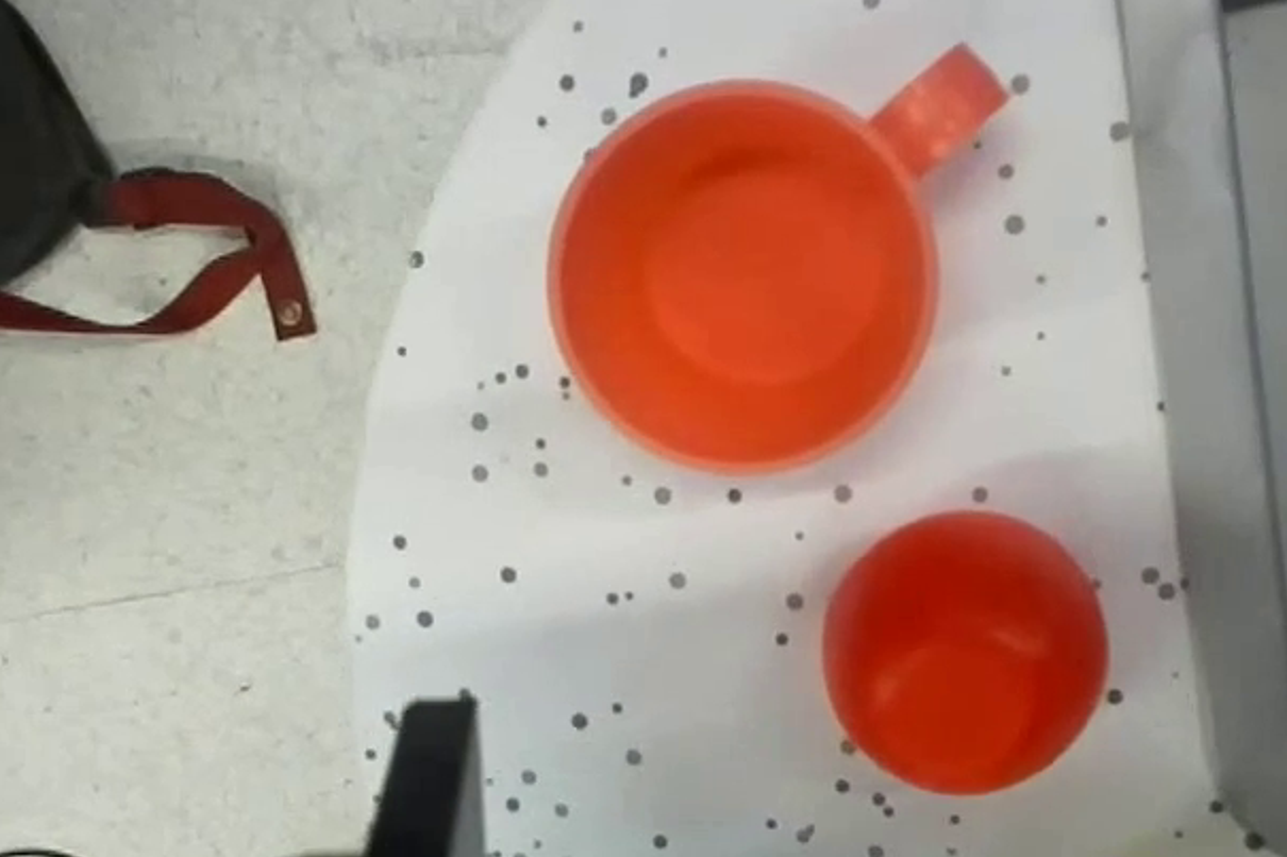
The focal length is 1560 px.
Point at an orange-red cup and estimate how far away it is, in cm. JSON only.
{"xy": [743, 241], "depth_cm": 27.0}
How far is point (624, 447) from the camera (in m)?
0.29
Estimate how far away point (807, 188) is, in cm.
26.3
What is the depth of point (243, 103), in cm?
83.7
